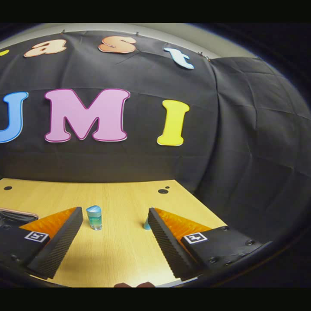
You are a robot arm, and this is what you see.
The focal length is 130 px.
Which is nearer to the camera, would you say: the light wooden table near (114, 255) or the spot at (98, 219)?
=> light wooden table near (114, 255)
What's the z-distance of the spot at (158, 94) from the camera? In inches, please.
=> 23.2
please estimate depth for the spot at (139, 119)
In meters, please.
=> 0.595
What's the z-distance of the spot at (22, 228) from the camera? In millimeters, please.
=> 39
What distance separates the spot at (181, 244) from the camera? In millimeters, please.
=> 71
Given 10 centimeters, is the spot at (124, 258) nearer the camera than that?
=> No.
